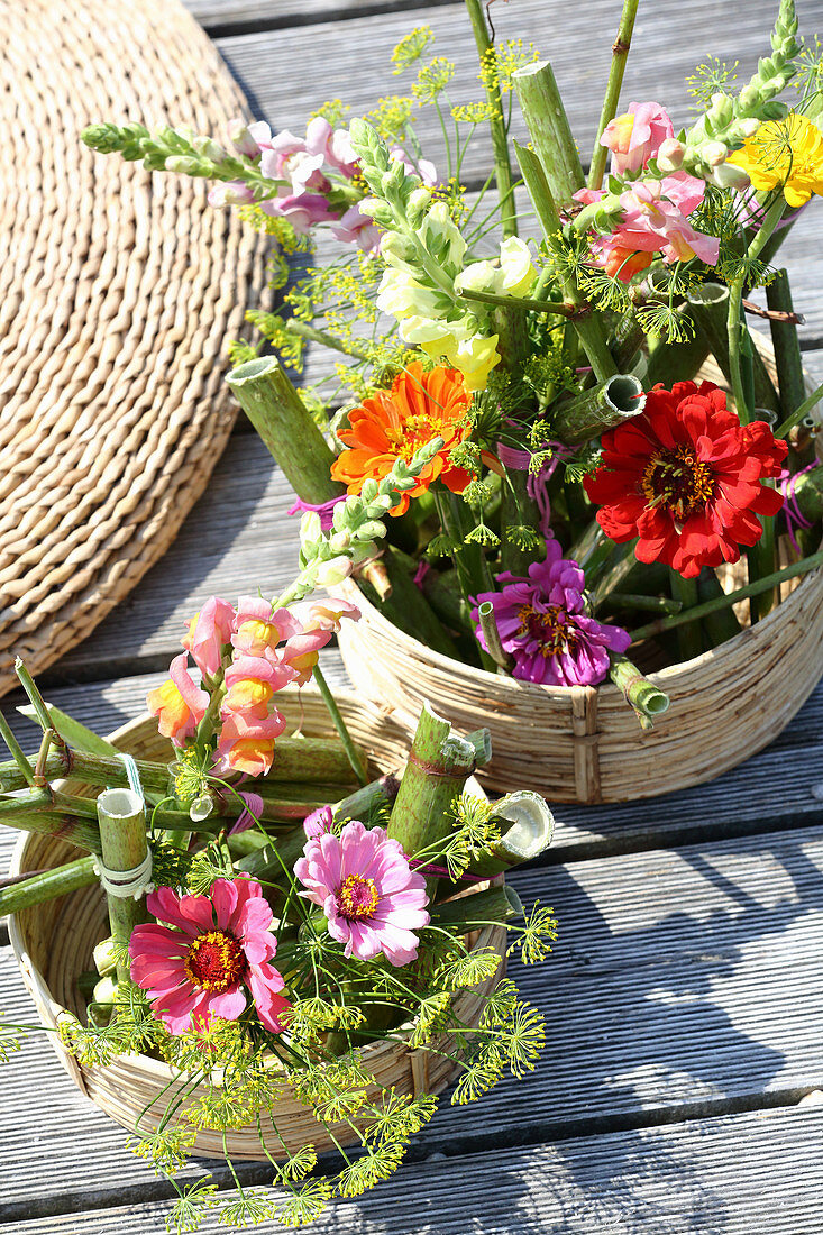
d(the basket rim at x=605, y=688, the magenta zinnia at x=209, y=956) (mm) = 233
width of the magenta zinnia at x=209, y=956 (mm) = 71
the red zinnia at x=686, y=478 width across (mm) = 86
